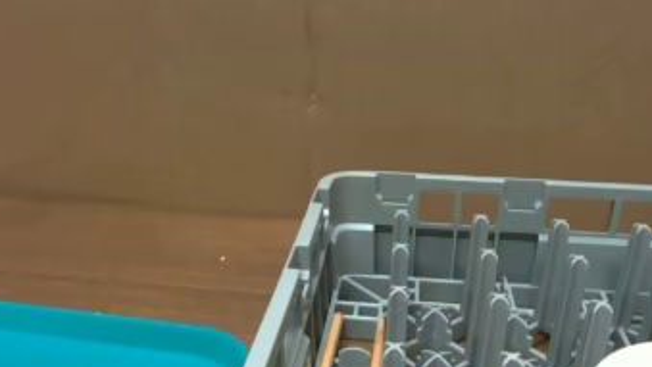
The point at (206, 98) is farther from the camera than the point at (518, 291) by 157 mm.
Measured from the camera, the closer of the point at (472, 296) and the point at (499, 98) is the point at (472, 296).
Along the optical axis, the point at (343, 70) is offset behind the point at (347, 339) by 160 mm.
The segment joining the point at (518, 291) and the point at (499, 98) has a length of 189 mm.
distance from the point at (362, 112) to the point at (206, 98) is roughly 156 mm
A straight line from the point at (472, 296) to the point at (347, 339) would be 94 mm long.
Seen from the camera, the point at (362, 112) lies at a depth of 603 mm.
